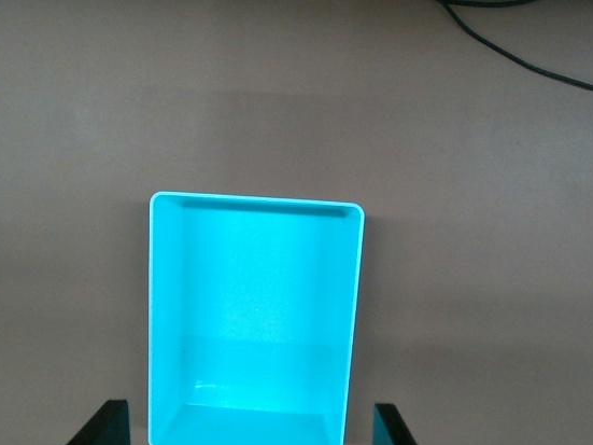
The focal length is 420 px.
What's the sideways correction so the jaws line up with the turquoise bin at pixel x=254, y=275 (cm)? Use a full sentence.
Taken left-right from the claw, the turquoise bin at pixel x=254, y=275 is located 2.4 cm left.
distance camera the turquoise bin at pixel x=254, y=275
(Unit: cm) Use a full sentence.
The turquoise bin at pixel x=254, y=275 has a depth from the camera of 57.2 cm.
